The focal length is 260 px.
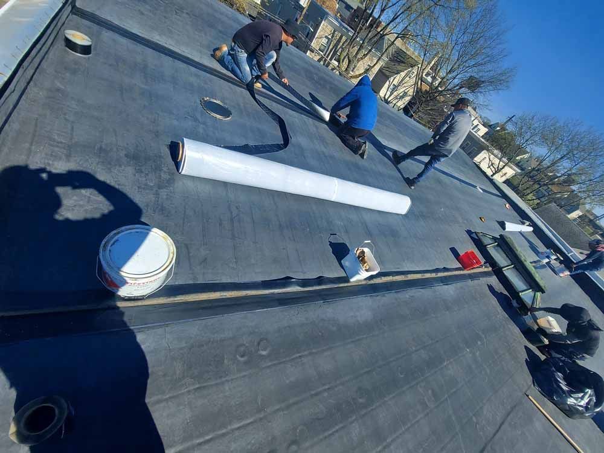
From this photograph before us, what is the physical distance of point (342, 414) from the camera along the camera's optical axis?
2.10 m

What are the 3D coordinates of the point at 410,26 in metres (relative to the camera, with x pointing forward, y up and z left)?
(20.98, 15.98, -8.68)

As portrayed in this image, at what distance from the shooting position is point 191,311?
1932 mm

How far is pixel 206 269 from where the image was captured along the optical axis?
86.0 inches

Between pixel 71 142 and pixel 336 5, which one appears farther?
pixel 336 5

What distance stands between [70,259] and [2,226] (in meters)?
0.42

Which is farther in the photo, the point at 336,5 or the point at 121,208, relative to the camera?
the point at 336,5

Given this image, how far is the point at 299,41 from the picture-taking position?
17.2 meters

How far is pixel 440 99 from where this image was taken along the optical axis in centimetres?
2547

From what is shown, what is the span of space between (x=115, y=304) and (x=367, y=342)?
2.24m

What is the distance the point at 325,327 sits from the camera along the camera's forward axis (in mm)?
2518

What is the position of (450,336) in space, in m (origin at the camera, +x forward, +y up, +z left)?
(3.55, -1.48, -2.01)

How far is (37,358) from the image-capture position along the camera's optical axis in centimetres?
138

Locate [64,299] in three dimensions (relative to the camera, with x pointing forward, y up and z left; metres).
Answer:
(1.59, -0.45, 1.45)

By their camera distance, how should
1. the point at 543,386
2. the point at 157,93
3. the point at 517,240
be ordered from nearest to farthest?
the point at 157,93, the point at 543,386, the point at 517,240

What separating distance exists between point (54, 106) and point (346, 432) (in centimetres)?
368

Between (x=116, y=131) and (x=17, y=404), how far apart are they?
7.29 feet

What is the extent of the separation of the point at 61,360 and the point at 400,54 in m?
35.1

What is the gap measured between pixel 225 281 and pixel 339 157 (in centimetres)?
343

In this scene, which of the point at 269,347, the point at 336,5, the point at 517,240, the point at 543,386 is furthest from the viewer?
the point at 336,5

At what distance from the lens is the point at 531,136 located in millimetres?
28359

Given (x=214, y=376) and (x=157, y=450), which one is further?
(x=214, y=376)

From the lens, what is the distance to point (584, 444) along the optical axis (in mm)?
3719
